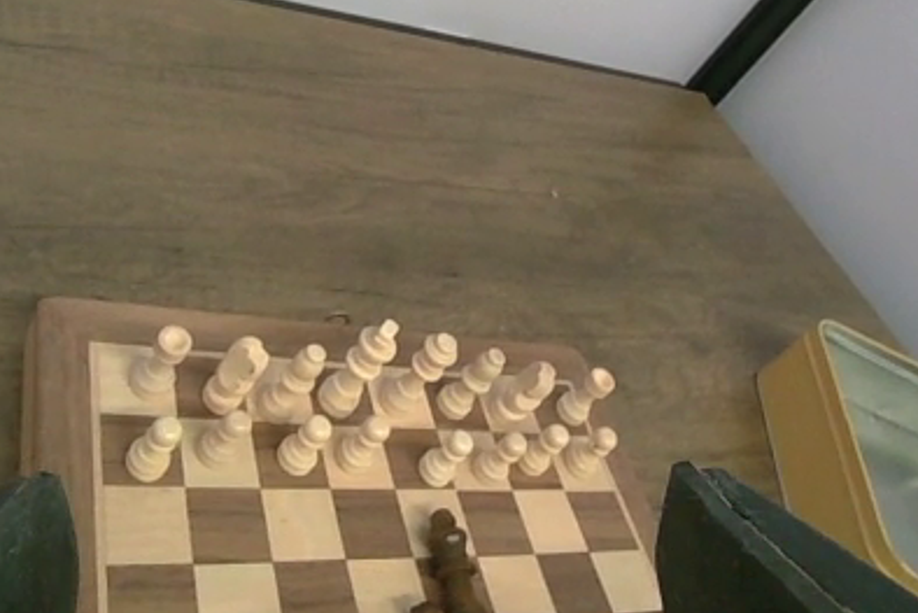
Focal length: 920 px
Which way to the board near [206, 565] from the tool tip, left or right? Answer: Left.
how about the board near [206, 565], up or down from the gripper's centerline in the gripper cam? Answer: Down.
